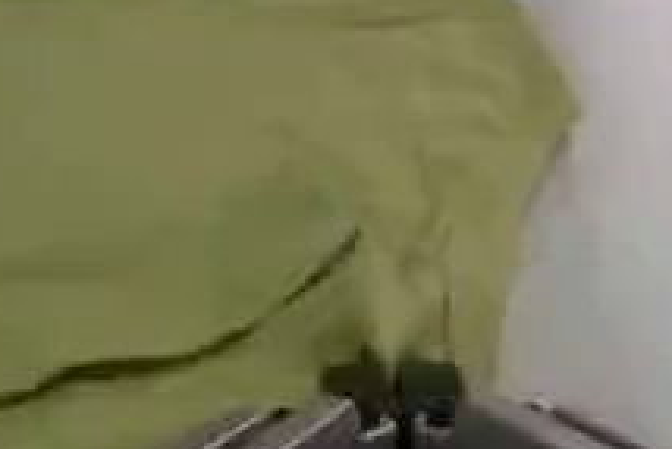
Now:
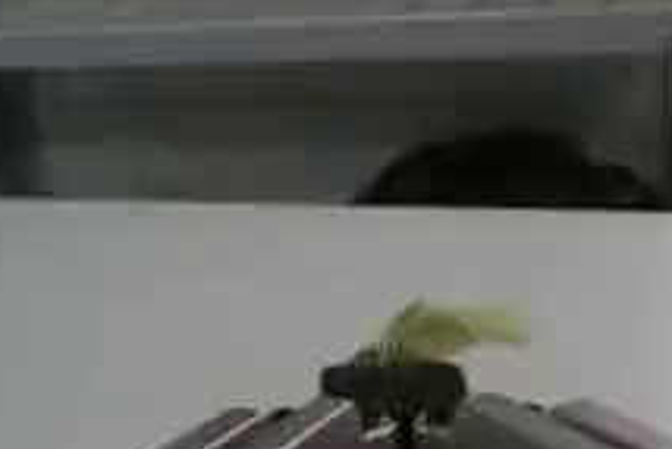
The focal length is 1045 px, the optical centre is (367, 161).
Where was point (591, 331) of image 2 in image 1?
out of view
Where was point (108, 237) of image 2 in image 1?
out of view
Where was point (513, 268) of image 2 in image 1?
out of view
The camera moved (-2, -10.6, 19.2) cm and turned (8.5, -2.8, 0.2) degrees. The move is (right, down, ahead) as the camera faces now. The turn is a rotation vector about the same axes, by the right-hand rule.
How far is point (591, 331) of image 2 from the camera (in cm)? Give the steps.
Same point in image 1: out of view, so can't triangulate
Estimated depth: about 37.1 cm
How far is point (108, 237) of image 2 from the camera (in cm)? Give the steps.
Same point in image 1: out of view, so can't triangulate
Estimated depth: about 48.4 cm
